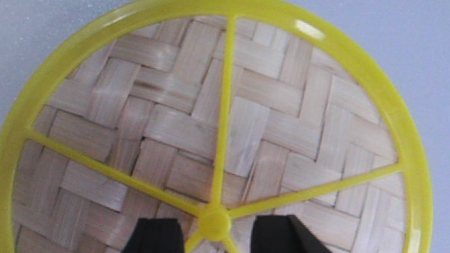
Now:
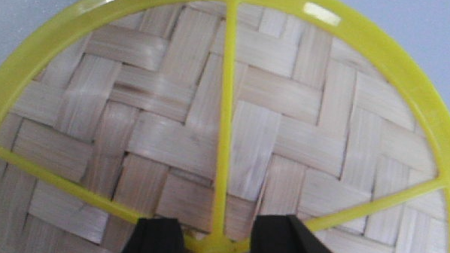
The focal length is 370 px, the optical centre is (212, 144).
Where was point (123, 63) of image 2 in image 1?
[141, 65]
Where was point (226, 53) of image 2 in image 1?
[225, 59]
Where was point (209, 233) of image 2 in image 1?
[209, 202]
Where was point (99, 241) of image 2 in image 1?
[119, 209]
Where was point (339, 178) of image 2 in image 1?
[315, 161]
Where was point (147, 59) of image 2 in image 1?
[162, 62]
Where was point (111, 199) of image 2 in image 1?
[130, 175]
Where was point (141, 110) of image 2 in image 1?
[156, 103]
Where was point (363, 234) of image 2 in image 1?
[334, 206]
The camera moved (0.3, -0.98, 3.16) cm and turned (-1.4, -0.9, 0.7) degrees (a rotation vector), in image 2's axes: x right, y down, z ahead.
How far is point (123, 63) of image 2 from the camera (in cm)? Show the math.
In image 1: (141, 65)
Lens distortion: small
With the camera's turn undone = (141, 65) rotated by (1.4, 0.9, -0.7) degrees = (146, 57)
Shift in x = 146 - 123 = 23 px
Pixels from centre = 146 - 212 = -66 px
Depth = (focal length * move right - pixels from centre * move ahead) / shift = (370 * 0.3 - (-66) * 3.16) / 23 = (111 - (-208.56)) / 23 = 319.56 / 23 = 13.9 cm
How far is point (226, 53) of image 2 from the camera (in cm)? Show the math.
In image 1: (225, 59)
Lens distortion: small
With the camera's turn undone = (225, 59) rotated by (1.4, 0.9, -0.7) degrees = (230, 49)
Shift in x = 230 - 226 = 4 px, too small to triangulate
Depth by eye ≈ 14.5 cm
